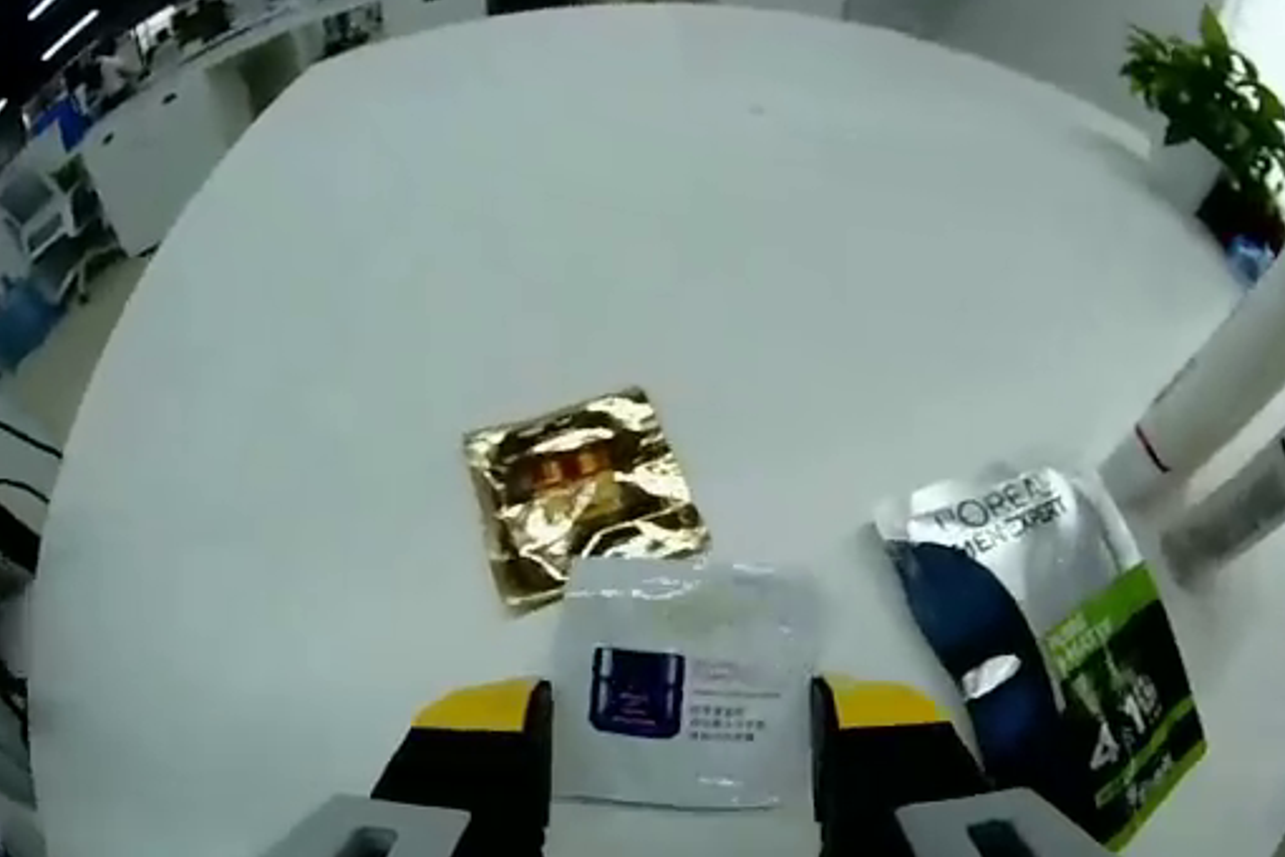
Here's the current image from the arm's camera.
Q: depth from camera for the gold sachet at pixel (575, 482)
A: 16.3 centimeters
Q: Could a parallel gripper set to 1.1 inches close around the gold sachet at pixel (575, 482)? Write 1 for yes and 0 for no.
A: 0
